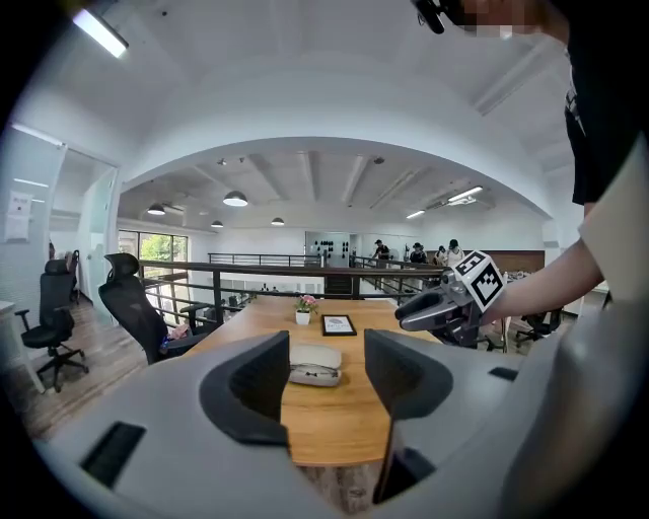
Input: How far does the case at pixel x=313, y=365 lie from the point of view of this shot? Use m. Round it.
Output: That's 0.40 m.
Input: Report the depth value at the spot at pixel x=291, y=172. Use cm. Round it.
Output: Roughly 434 cm.
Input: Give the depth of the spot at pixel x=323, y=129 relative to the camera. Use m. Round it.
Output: Close to 1.15 m.
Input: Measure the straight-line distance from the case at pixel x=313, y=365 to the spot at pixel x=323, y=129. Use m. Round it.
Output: Straight line: 1.67 m.
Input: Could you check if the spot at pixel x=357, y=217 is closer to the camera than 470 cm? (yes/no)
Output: no
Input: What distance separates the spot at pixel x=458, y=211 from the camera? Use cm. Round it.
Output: Somewhere near 451 cm.
